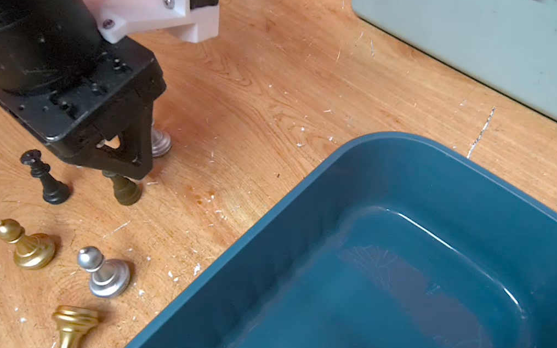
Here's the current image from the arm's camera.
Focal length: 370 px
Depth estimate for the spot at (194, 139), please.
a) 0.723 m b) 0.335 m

b

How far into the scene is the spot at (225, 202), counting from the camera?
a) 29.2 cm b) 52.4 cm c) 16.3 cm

a

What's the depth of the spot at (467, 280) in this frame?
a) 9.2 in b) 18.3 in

a

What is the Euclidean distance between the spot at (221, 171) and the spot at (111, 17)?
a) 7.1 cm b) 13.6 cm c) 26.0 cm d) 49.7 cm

b

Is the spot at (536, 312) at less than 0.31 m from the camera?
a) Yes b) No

a

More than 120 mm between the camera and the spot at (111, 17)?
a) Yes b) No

a

